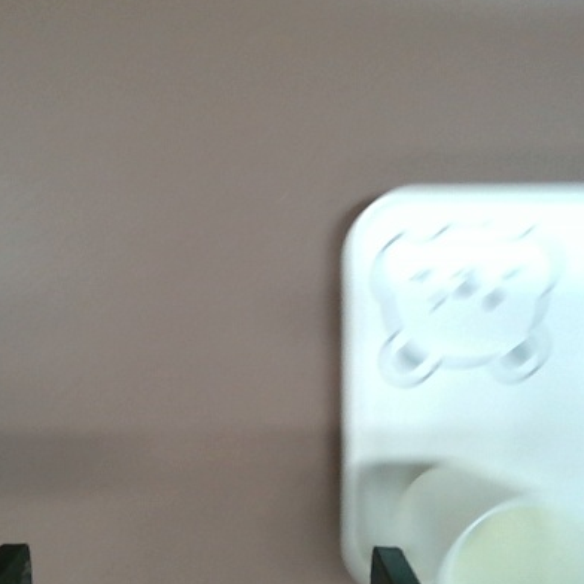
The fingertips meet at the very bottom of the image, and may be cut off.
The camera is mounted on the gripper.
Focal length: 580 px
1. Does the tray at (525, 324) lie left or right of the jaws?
Right for the tray at (525, 324).
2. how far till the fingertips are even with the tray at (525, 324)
16.0 cm.
